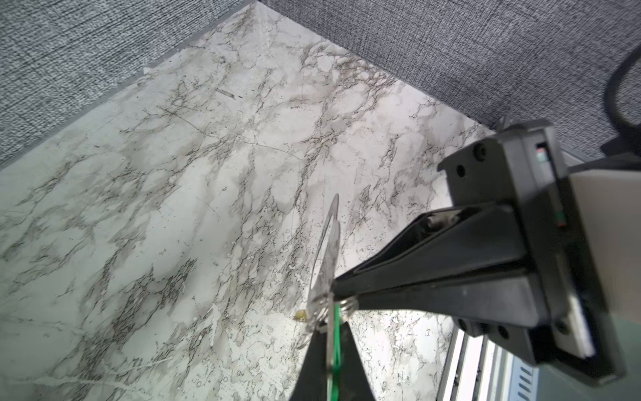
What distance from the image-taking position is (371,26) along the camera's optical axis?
0.568 metres

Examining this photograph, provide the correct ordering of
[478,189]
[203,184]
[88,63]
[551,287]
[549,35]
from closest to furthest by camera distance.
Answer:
[551,287] → [478,189] → [203,184] → [88,63] → [549,35]

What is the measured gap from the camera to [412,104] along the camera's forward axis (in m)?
0.528

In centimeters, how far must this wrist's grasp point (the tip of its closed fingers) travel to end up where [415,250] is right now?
5.0

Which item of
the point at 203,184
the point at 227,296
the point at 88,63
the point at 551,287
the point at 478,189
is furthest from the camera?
the point at 88,63

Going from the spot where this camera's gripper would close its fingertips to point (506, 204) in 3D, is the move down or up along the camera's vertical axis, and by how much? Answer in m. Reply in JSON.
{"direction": "up", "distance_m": 0.051}

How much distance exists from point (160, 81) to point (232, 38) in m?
0.189

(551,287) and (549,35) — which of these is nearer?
(551,287)

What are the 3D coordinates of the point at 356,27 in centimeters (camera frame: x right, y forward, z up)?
(6.9, 58.8, 43.7)

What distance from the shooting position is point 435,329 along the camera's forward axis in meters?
0.341

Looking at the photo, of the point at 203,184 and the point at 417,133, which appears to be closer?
the point at 203,184

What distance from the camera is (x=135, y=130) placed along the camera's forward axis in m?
0.394

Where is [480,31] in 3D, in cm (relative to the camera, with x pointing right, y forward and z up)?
(32.0, 47.7, 34.7)

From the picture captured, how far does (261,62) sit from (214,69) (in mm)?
100

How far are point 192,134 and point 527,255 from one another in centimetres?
48.1

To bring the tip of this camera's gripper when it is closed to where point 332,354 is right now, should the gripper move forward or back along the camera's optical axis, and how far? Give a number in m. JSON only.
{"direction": "back", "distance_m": 0.022}

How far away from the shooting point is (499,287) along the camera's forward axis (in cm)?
8.8

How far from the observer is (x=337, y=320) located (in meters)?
0.082

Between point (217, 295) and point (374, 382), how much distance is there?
9.54 inches

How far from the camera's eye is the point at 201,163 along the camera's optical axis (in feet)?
1.276

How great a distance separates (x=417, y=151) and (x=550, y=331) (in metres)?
0.409

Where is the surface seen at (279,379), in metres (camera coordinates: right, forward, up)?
(-0.065, 0.289, -0.209)

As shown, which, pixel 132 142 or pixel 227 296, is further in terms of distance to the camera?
pixel 132 142

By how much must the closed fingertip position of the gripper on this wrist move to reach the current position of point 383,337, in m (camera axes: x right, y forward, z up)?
(0.078, 0.232, -0.127)

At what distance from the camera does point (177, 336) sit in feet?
0.952

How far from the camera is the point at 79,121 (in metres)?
0.387

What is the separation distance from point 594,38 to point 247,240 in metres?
0.698
